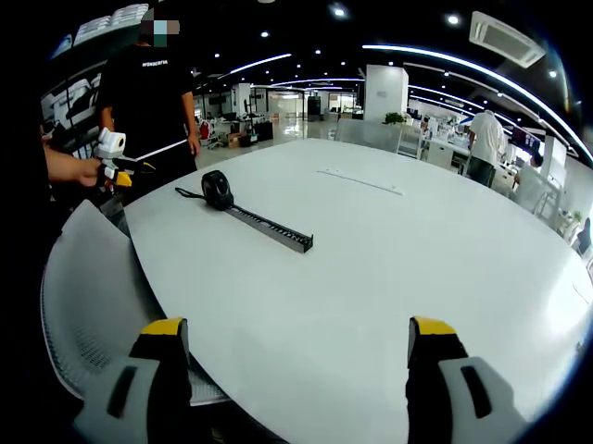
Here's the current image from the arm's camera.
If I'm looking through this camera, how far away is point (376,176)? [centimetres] 63 centimetres
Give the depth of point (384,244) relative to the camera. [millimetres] 333 millimetres
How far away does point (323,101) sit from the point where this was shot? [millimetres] 5181 millimetres
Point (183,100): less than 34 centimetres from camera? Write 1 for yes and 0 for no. 0
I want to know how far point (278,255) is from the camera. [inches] 12 inches
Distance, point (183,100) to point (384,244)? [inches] 39 inches
